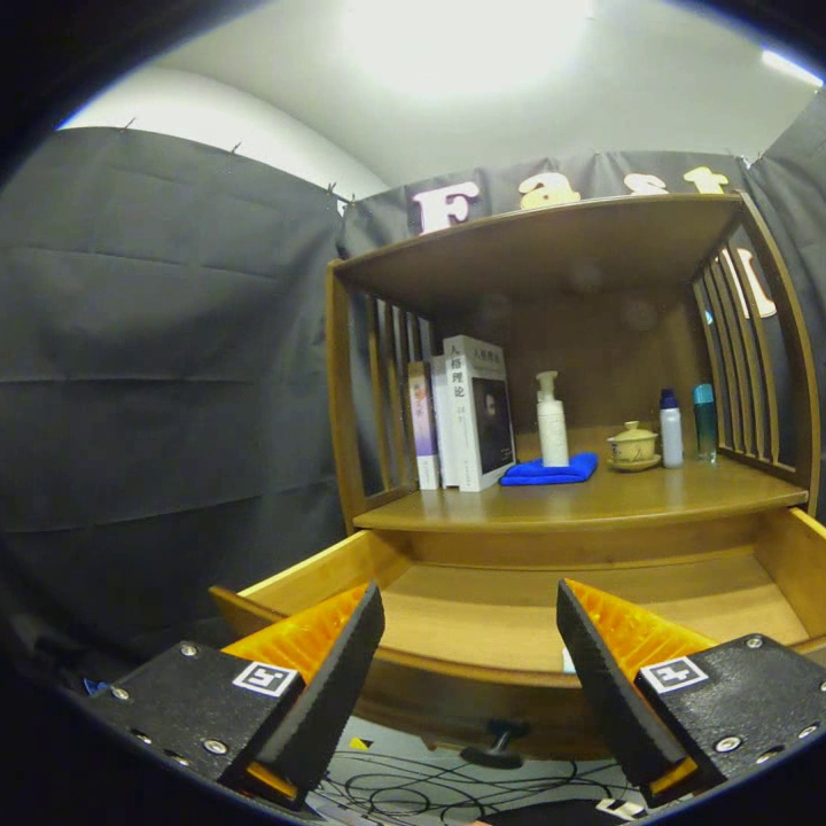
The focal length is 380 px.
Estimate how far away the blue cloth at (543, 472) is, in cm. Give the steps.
True size ≈ 14.8 cm
Edges: (502, 479), (596, 465)
Size in the image = √((596 - 502)² + (479 - 465)²) = 95 px
Depth = focal length · true size / size in the image = 380 · 14.8 / 95 = 59.2 cm
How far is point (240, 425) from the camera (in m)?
0.858
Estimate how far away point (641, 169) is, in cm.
98.2
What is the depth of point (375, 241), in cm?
142.4
